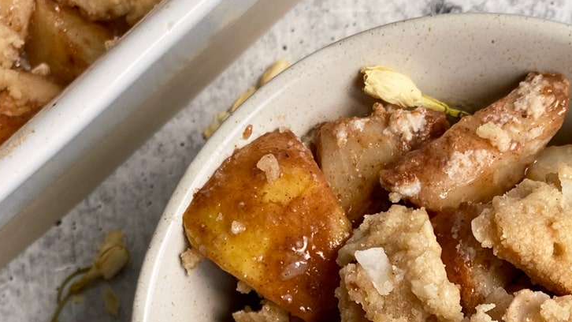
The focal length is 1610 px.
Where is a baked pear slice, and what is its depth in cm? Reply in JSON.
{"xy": [273, 224], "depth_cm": 30.0}
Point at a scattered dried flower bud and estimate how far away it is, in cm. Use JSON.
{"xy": [402, 91], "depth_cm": 31.6}
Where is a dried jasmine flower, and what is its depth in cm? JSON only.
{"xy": [75, 291], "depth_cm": 37.0}
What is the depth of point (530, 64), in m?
0.32
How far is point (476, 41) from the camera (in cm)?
31.2
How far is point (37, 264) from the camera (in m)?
0.37
